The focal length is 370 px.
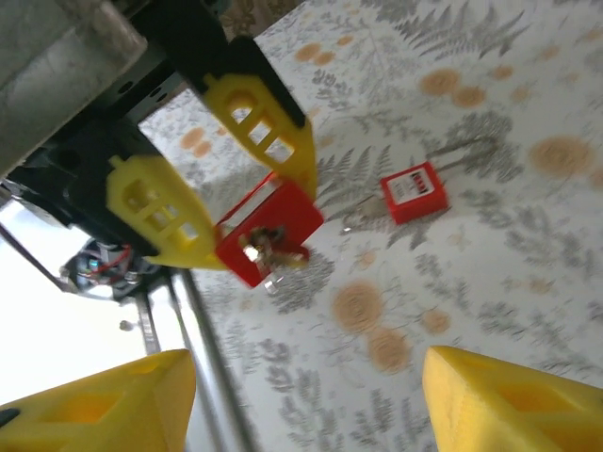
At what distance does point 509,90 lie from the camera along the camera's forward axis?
0.34 metres

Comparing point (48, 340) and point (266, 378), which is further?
point (48, 340)

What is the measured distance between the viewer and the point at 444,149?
0.33 m

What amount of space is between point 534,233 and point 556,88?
0.15 meters

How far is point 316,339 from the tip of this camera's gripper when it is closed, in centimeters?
19.6

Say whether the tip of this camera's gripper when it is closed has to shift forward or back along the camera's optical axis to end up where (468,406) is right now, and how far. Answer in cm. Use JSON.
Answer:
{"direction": "back", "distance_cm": 2.4}

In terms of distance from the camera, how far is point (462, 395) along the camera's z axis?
72 mm

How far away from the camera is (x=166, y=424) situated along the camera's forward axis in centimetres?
7.7

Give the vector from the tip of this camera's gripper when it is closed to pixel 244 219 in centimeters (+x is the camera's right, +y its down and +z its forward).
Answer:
(-2.3, -3.8, 4.0)

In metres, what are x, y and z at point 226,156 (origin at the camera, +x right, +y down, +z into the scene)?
(-0.097, -0.086, 0.460)

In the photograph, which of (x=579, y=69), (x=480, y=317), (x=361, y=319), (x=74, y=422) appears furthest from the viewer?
(x=579, y=69)

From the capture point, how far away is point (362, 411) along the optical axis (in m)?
0.24

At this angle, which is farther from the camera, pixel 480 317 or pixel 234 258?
pixel 480 317

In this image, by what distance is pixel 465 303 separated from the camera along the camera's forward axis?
0.825ft

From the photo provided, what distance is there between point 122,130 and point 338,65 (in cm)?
39.7

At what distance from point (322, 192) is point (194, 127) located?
0.27m

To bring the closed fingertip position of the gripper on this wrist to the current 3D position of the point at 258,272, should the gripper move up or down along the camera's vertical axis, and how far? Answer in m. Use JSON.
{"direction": "up", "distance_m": 0.019}

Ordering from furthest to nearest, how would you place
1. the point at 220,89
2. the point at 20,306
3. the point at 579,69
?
1. the point at 20,306
2. the point at 579,69
3. the point at 220,89

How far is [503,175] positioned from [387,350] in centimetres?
16.6

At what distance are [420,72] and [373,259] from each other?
23.0 centimetres

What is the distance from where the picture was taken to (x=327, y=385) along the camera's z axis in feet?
0.85

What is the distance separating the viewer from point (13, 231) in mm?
591

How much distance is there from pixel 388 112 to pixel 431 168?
0.11 metres

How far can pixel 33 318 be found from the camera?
44.5 cm

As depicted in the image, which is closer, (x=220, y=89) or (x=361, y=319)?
(x=220, y=89)

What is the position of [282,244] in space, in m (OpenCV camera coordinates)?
(-0.008, 0.007, 0.133)

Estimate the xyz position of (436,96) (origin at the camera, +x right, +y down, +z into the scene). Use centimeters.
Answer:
(13.3, -13.0, 36.9)
